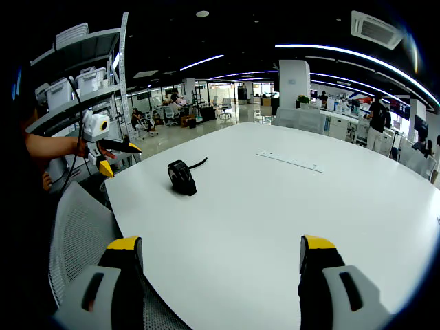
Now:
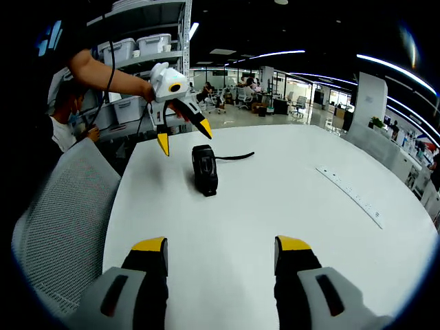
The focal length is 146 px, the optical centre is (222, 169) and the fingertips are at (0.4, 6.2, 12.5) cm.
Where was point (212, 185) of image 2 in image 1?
[193, 186]
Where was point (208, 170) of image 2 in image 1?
[187, 176]
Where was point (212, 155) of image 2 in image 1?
[185, 165]
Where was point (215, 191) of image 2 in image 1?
[196, 190]
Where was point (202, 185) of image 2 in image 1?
[185, 188]
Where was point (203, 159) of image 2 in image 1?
[181, 169]
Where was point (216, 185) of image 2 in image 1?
[195, 186]
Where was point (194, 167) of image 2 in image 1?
[173, 179]
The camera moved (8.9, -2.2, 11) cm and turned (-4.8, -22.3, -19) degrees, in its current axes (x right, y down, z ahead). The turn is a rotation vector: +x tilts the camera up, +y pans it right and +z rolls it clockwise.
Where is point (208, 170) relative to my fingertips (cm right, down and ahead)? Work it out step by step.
Same point in image 1: (187, 176)
Lens distortion: small
Without the rotation = (187, 176) rotated by (4.8, 22.3, 19) degrees = (245, 162)
Disparity in x = 245 - 208 = 37 px
Pixels from centre = 245 - 222 = 23 px
Depth = (focal length * move right - pixels from centre * move ahead) / disparity = (146 * 8.9 - 23 * 11) / 37 = (1299.4 - 253) / 37 = 1046.4 / 37 = 28.3 cm
Right of the camera ~ -2.8 cm
Down from the camera ~ 0.0 cm
Offset = (right, down, depth) - fingertips = (-2.8, 0.0, 28.3) - (0.4, 6.2, 12.5) = (-3.2, -6.2, 15.8) cm
If I closed now, would that point be between the fingertips? no
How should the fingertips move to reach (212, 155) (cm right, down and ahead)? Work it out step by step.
Same point in image 1: (185, 165)
Lens distortion: small
Without the rotation = (185, 165) rotated by (4.8, 22.3, 19) degrees = (247, 151)
Disparity in x = 247 - 212 = 35 px
Pixels from centre = 247 - 222 = 25 px
Depth = (focal length * move right - pixels from centre * move ahead) / disparity = (146 * 8.9 - 25 * 11) / 35 = (1299.4 - 275) / 35 = 1024.4 / 35 = 29.3 cm
Right of the camera ~ -2.0 cm
Down from the camera ~ -3.0 cm
Offset = (right, down, depth) - fingertips = (-2.0, -3.0, 29.3) - (0.4, 6.2, 12.5) = (-2.4, -9.2, 16.8) cm
If I closed now, would that point be between the fingertips? no
